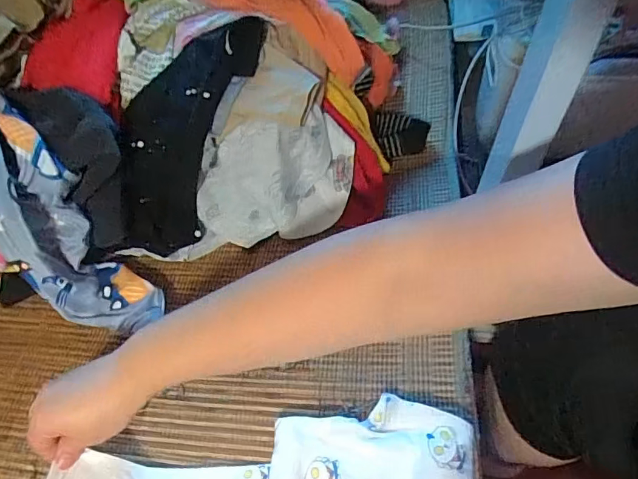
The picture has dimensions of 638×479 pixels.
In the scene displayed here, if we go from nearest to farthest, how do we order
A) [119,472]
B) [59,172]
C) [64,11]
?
[119,472]
[59,172]
[64,11]

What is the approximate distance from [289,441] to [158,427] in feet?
0.418

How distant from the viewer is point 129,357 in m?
0.316

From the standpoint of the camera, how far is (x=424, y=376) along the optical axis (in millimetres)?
417

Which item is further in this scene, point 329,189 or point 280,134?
point 329,189

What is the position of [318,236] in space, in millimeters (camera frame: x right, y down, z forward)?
(-3, -1, 532)

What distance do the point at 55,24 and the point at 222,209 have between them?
10.22 inches

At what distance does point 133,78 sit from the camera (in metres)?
0.487

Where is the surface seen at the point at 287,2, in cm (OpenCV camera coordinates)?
(-3.5, -23.7, 49.7)

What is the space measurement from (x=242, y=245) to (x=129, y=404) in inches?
9.93

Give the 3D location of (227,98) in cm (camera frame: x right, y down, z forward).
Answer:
(-9.1, -13.5, 46.1)

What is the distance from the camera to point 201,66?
0.473 meters

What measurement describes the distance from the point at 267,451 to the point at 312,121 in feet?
1.058

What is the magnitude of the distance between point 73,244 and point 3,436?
7.75 inches

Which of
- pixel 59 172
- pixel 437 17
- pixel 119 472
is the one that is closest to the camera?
pixel 119 472

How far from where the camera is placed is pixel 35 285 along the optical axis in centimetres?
43.7

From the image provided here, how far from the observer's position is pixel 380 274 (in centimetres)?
29.5

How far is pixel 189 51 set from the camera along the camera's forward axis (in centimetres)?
48.8

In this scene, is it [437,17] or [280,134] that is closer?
[280,134]

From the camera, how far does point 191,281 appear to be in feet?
1.670

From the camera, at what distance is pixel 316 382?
16.68 inches

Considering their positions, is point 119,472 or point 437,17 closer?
point 119,472

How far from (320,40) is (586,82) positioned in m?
0.252
